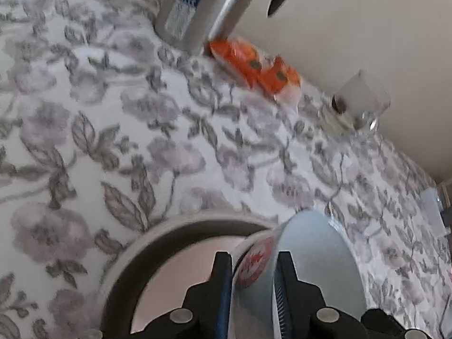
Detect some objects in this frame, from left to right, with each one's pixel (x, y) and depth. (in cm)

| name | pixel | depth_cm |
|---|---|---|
| orange snack packet | [239, 55] | 42.0 |
| orange snack packet | [273, 80] | 43.7 |
| clear glass cup | [357, 107] | 45.4 |

